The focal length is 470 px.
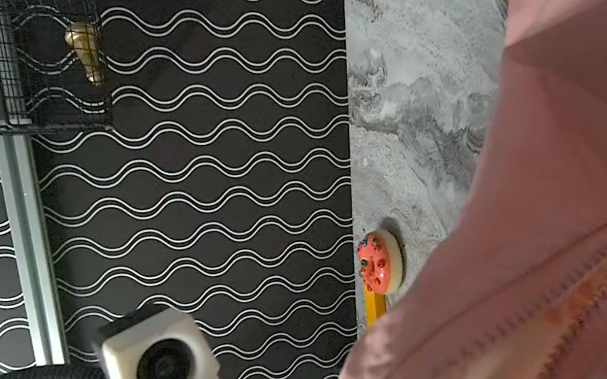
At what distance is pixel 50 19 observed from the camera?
1.878ft

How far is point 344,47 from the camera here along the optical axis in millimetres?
676

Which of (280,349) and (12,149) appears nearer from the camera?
(12,149)

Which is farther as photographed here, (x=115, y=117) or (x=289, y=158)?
(x=289, y=158)

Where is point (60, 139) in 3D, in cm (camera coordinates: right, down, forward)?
(-28.0, -5.0, 57.9)

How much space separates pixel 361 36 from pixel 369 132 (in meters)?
0.103

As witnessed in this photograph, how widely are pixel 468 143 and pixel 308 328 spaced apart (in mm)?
403

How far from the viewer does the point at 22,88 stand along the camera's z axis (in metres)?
0.552

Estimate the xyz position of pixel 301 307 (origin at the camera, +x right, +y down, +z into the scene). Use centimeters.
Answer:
(-0.2, 16.5, 68.1)

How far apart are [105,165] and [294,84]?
0.848ft

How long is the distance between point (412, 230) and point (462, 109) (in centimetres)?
13.7

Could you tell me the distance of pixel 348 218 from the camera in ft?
2.278

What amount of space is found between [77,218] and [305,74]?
1.106ft

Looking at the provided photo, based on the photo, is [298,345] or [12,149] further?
[298,345]

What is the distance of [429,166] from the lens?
44.1 centimetres

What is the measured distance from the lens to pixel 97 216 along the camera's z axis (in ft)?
1.949

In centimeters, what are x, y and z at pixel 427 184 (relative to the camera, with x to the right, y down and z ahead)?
(12.0, -0.3, 44.6)

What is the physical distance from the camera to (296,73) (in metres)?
0.659

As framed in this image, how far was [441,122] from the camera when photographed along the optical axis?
1.371 ft

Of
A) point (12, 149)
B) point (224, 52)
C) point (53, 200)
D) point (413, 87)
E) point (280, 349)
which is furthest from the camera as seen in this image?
point (280, 349)

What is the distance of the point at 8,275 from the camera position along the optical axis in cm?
56.6

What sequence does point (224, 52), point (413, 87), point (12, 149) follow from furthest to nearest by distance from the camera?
point (224, 52), point (12, 149), point (413, 87)

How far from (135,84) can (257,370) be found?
1.289 feet
